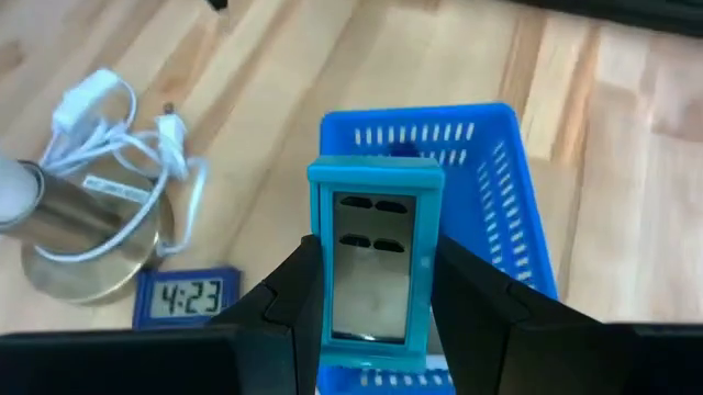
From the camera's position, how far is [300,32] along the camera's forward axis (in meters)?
0.32

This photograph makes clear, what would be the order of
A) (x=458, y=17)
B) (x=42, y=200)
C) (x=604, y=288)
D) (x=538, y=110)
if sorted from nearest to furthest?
(x=42, y=200)
(x=604, y=288)
(x=538, y=110)
(x=458, y=17)

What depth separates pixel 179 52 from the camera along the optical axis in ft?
1.07

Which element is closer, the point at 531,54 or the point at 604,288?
the point at 604,288

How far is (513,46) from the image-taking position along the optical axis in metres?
0.30

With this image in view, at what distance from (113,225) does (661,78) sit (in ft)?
1.37

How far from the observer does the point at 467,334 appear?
7.6 centimetres

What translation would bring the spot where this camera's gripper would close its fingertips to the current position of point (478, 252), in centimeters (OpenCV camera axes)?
(7.1, 1.8, 12.0)

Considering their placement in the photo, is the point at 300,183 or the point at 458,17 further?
the point at 458,17

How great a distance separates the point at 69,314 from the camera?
0.782ft

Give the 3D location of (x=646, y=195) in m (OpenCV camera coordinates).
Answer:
(0.201, -0.001, 0.241)

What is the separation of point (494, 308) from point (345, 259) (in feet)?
0.14

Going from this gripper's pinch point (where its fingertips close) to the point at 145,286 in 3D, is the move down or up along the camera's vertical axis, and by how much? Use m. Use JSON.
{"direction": "down", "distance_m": 0.039}

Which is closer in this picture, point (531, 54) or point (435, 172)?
point (435, 172)

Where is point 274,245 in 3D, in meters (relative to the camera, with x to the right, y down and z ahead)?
(-0.053, 0.033, 0.246)

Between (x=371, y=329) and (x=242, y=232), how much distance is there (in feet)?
0.57

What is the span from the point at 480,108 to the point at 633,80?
0.546ft

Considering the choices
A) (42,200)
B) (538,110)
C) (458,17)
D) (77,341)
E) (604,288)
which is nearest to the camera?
(77,341)

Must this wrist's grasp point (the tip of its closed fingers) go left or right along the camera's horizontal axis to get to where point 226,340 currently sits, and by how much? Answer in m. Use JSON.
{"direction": "left", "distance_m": 0.023}

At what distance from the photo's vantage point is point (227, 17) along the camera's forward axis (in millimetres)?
340

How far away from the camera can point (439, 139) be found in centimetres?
22.9

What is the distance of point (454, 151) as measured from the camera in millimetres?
238

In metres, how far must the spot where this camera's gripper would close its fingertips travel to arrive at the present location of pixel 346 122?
0.12

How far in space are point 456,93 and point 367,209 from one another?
0.743 feet

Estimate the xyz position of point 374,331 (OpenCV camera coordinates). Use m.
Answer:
(0.006, 0.038, 0.102)

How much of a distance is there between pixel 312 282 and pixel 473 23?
0.32m

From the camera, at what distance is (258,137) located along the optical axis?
28.2 centimetres
